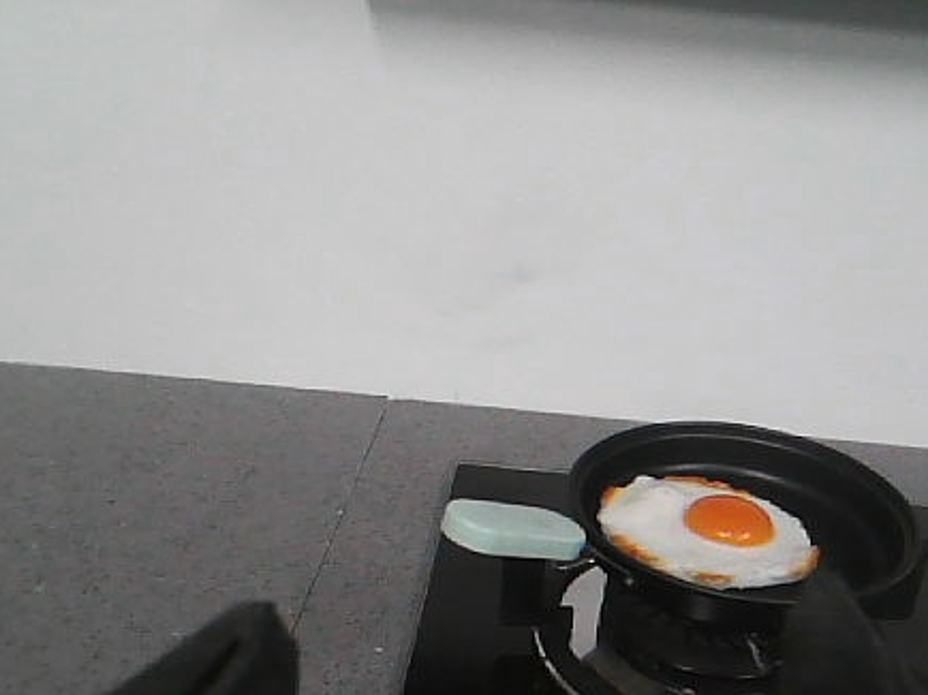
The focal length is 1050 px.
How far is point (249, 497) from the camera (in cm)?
63.3
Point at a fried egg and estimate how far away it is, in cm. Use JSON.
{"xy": [698, 529], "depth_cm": 49.5}
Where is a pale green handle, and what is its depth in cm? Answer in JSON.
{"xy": [492, 529], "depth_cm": 40.3}
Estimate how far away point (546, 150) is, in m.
0.694
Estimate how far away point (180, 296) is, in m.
0.744
